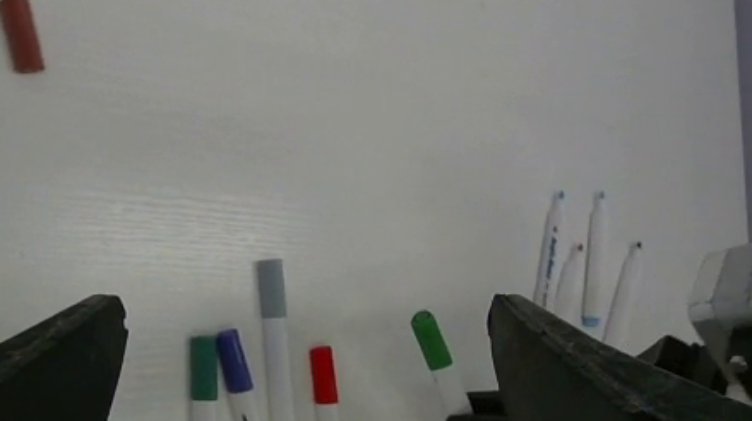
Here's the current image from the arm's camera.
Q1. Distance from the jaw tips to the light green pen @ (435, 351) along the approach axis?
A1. 78 millimeters

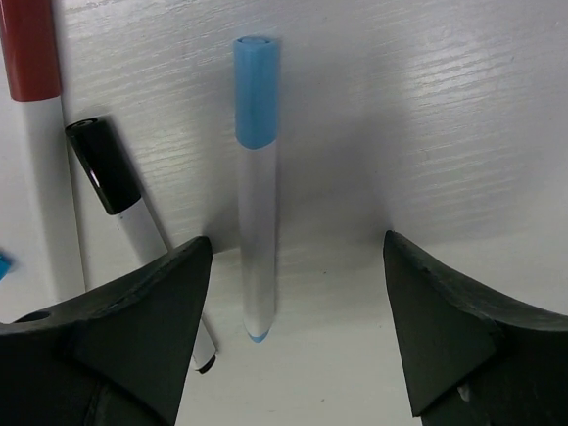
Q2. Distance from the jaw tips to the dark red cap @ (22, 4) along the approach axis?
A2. 22 millimeters

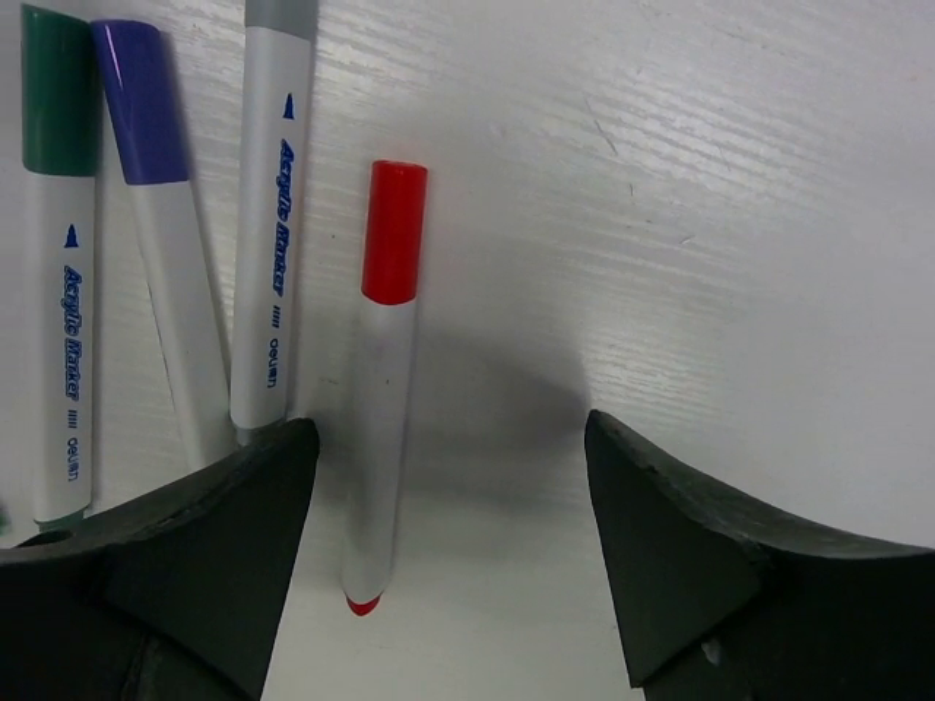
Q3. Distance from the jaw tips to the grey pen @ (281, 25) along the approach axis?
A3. 38 millimeters

